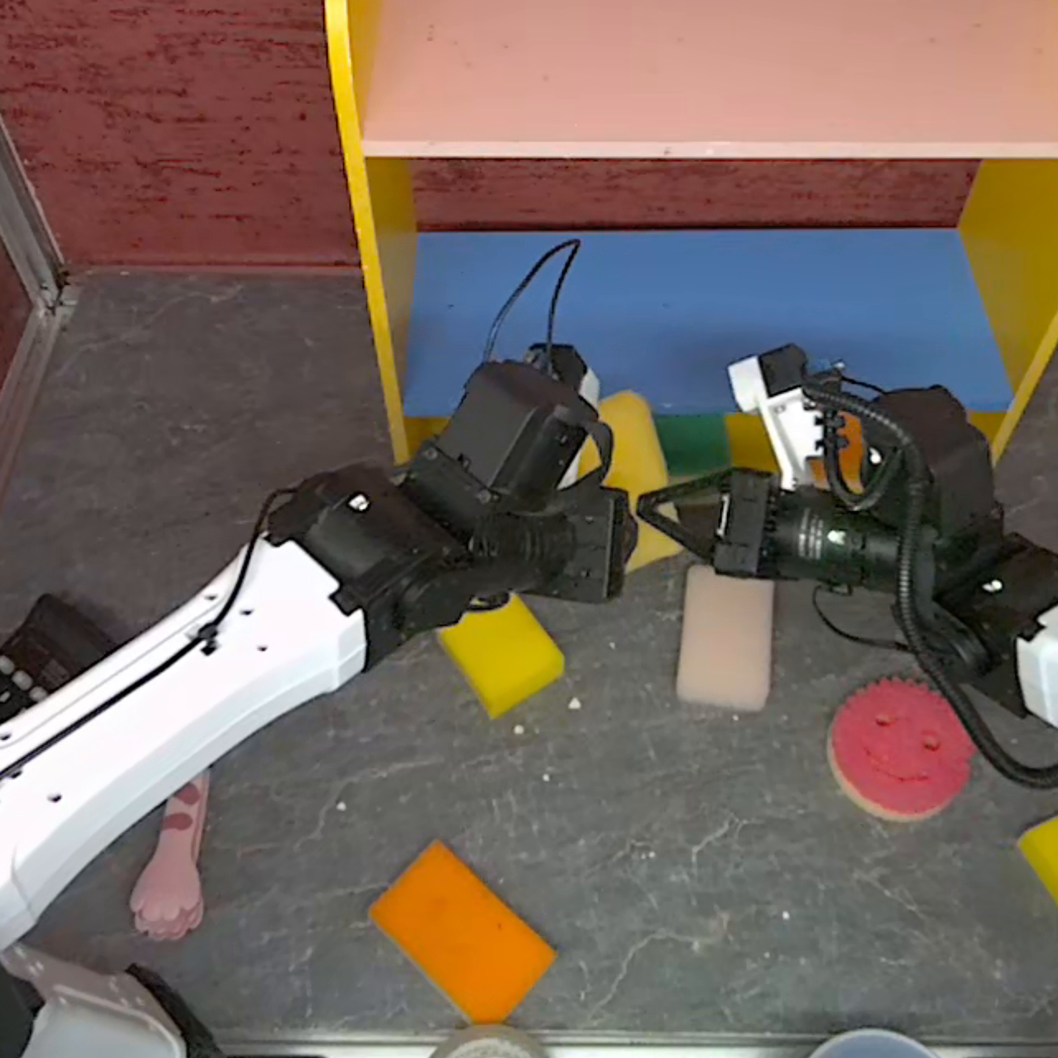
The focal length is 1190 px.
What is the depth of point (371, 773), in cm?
90.0
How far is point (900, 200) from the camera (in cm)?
119.9
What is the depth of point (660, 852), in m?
0.87
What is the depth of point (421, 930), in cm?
82.3
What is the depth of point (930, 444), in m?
0.63
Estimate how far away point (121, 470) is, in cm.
108.1
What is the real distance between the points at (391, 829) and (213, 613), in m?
0.45
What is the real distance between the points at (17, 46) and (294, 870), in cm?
75.0
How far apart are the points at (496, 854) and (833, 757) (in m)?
0.26
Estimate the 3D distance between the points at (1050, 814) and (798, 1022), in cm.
24.0
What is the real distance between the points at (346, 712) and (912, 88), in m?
0.62
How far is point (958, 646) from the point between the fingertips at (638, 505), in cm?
23.7
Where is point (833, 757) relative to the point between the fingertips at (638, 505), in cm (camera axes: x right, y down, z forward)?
15.4, 20.1, 10.8
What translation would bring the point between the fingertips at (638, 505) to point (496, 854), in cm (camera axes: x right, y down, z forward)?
-9.8, 26.1, 7.5
